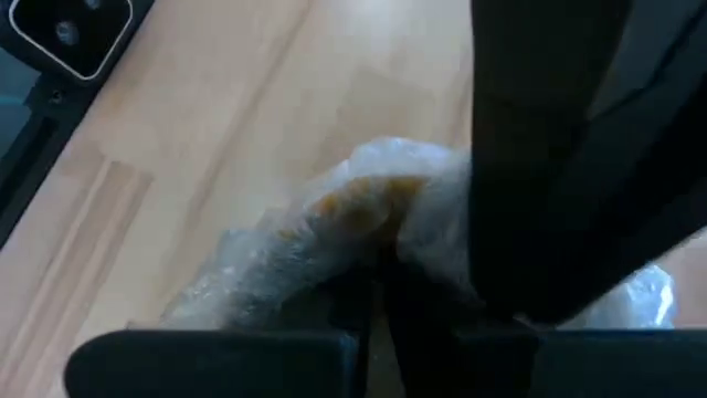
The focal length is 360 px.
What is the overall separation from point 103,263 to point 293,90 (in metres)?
0.084

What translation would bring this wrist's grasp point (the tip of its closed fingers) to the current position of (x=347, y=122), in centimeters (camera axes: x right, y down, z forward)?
(-1.3, -4.6, 1.7)

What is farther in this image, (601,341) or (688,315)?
(688,315)

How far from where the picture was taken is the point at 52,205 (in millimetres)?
112

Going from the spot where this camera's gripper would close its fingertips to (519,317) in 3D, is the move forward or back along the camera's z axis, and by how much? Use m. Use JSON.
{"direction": "back", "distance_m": 0.048}

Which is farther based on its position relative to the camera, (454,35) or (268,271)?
(454,35)

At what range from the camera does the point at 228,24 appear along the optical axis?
0.124 meters

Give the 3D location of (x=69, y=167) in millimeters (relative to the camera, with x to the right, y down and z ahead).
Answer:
(-91, -11, 113)

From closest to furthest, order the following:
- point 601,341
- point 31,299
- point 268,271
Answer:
point 601,341 < point 268,271 < point 31,299

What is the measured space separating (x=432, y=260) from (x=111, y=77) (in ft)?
0.388

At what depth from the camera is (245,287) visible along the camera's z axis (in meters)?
0.076

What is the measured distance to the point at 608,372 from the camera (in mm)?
37

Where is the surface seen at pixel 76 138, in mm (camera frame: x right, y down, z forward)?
(-89, -20, 114)

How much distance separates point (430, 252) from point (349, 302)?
0.020 m

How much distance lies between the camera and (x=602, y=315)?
0.201 ft

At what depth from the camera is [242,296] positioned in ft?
0.249

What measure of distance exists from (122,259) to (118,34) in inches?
2.89

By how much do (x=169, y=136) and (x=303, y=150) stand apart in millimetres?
44

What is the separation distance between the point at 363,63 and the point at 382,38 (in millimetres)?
12

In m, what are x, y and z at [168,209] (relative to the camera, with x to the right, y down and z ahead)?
(-0.060, 0.003, 0.116)

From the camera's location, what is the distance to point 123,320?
0.112 metres

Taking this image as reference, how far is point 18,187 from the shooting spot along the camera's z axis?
110 mm

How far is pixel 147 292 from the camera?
0.372 feet

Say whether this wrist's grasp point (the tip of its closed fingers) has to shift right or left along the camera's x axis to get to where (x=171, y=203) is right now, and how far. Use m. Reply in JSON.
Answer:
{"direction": "left", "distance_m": 0.070}

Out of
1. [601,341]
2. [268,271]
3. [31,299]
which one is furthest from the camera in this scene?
[31,299]

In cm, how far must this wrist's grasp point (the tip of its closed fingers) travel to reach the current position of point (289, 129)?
5.6

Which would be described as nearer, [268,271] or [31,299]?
[268,271]
